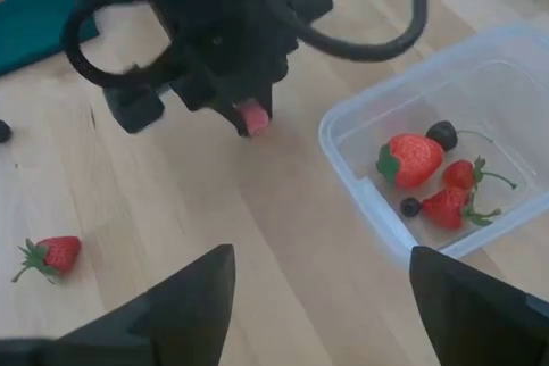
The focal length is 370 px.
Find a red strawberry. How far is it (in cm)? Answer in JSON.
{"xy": [51, 255], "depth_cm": 30.5}
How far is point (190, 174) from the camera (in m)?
0.345
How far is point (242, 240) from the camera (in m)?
0.312
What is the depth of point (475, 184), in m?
0.299
